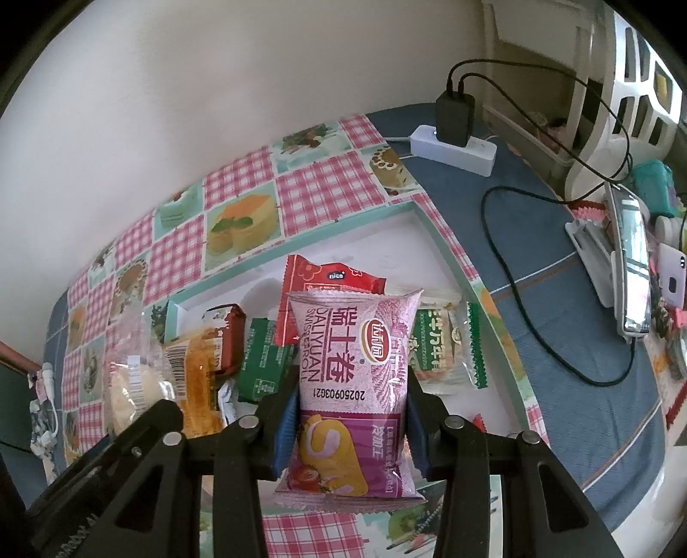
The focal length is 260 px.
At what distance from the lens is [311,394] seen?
9.4 cm

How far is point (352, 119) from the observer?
1.199 ft

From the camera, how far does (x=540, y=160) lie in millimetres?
295

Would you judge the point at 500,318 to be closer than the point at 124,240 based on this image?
Yes

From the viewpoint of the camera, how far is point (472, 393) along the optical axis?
18.1 cm

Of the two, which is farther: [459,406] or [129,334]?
[129,334]

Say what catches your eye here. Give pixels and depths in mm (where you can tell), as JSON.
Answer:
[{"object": "pink Swiss roll packet", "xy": [350, 386], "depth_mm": 92}, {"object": "phone stand", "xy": [627, 258]}, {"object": "brown packet", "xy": [226, 339], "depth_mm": 219}, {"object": "cake", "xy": [129, 386]}, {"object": "white power strip", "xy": [452, 156], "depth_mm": 283}, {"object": "red packet", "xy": [333, 279], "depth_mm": 197}]

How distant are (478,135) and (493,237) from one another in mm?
215

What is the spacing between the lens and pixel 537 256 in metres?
0.22

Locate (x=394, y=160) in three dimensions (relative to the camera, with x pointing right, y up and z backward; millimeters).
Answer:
(63, 190, -315)

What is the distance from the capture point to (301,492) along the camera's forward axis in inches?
3.09

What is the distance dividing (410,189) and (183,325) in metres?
0.31

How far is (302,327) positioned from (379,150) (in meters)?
0.32

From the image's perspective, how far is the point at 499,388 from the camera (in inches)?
6.91

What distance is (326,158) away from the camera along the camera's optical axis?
0.34 meters

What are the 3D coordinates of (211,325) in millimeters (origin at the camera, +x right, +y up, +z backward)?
(-130, -21, -228)

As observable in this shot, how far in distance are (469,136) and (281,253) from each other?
0.883 ft

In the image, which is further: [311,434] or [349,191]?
[349,191]
